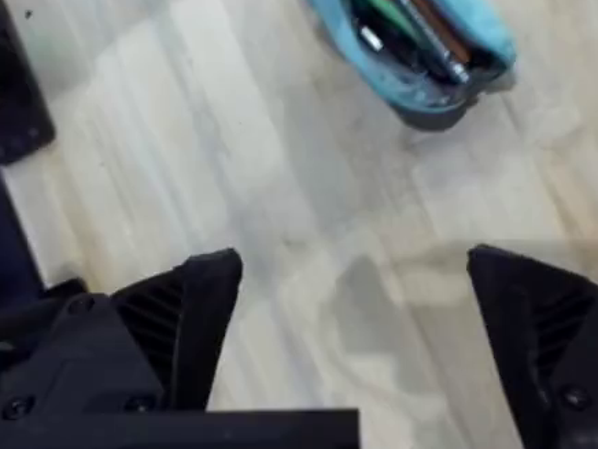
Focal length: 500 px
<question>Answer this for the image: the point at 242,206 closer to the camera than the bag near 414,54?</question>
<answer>No.</answer>
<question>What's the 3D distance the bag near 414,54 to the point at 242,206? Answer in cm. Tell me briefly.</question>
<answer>Roughly 19.3 centimetres.</answer>
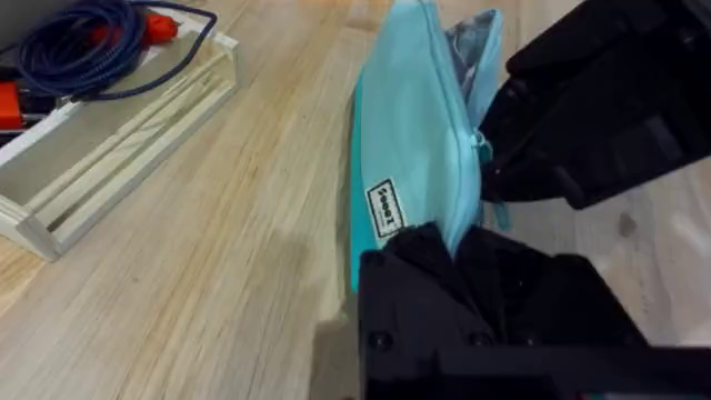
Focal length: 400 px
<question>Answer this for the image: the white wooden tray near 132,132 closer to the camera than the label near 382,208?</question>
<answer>No.</answer>
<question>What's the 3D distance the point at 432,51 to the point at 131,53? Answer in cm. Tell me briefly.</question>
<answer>Roughly 18.5 centimetres.</answer>
